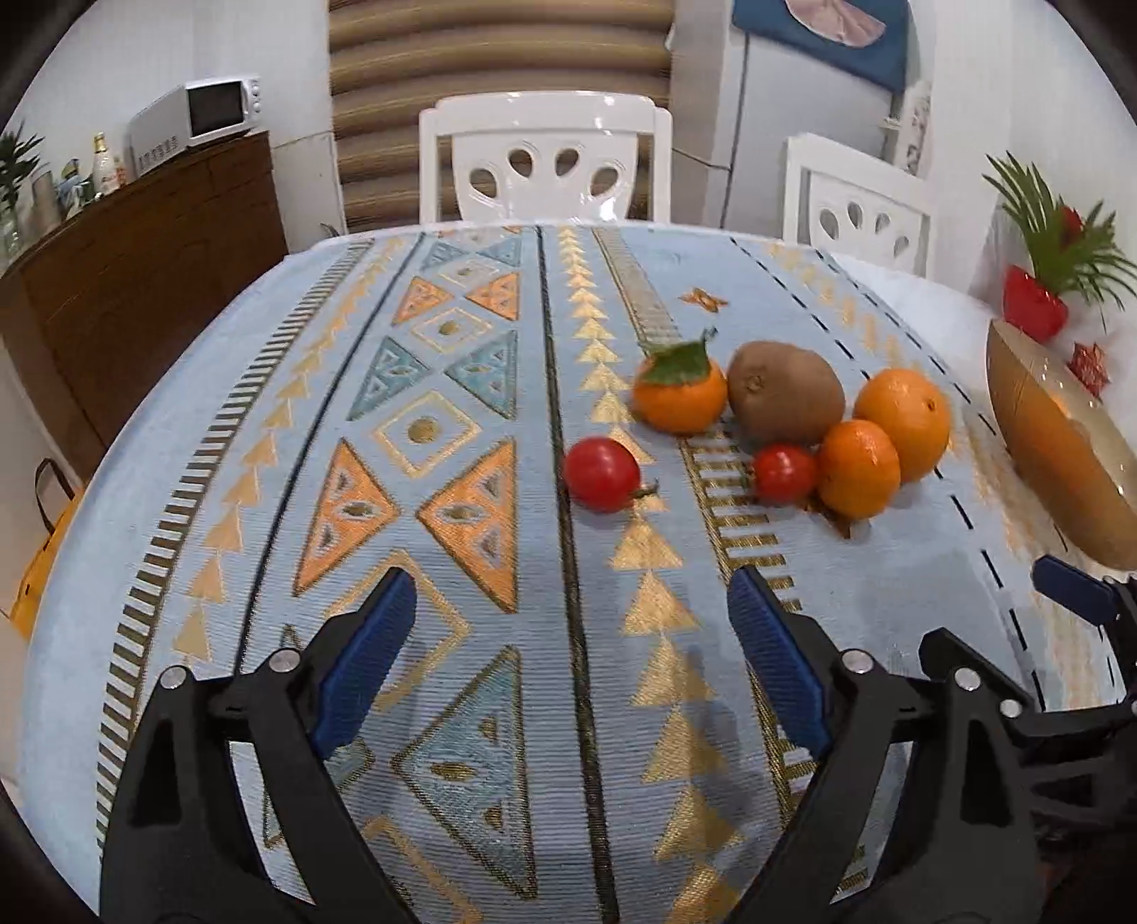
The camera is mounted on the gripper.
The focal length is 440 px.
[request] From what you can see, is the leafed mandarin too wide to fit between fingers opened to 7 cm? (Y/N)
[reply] N
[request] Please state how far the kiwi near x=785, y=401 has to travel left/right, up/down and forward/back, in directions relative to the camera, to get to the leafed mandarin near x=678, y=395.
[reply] left 4.5 cm / up 0.3 cm / forward 1.9 cm
